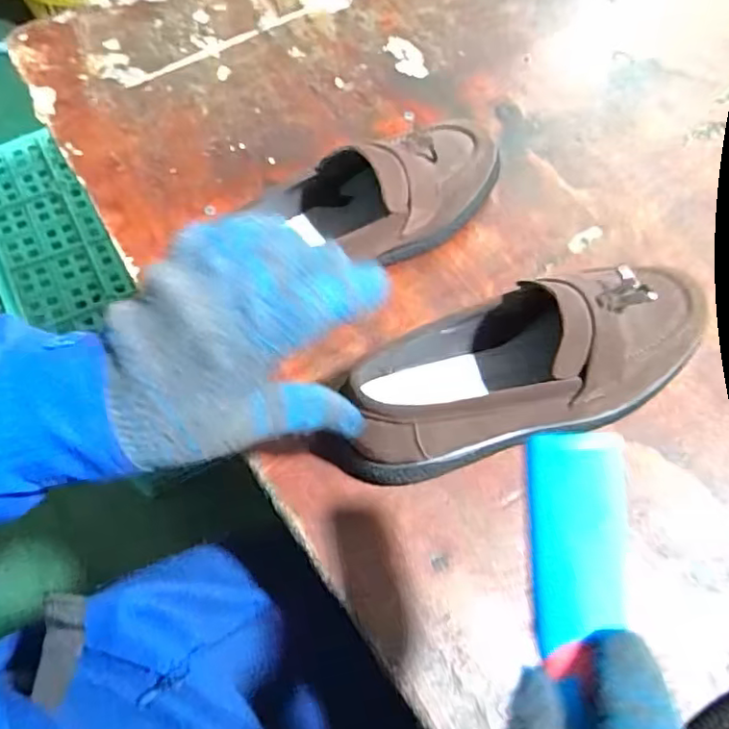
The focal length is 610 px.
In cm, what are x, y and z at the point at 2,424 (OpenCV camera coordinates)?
(-16.2, 2.7, 27.1)

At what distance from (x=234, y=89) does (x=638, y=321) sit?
0.376 m

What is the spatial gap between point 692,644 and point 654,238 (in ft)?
0.924

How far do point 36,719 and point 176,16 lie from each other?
0.554 m

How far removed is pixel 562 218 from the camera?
1.521 ft

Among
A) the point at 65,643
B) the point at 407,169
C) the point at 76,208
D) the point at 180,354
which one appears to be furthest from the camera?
the point at 76,208

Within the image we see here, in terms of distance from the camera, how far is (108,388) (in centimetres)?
27.5

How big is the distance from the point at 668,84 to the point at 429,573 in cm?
46.8

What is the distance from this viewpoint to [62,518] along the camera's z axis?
3.155ft

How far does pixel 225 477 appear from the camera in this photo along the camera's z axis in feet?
3.330

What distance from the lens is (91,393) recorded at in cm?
27.5

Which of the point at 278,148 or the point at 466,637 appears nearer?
the point at 466,637

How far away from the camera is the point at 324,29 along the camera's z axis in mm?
549

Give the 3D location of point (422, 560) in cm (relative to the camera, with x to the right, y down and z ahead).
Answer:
(3.4, 11.5, 35.6)

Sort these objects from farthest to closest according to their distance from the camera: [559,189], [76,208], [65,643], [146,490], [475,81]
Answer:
[146,490] → [76,208] → [475,81] → [559,189] → [65,643]

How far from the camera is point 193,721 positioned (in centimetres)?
35.2

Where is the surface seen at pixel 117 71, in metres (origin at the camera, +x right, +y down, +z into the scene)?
(-0.213, -0.253, 0.522)

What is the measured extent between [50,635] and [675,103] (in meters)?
0.605

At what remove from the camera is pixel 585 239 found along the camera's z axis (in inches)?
18.13

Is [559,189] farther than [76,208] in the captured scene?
No

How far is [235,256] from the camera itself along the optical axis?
0.282 meters

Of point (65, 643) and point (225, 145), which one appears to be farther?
point (225, 145)

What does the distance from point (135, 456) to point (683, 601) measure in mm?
316
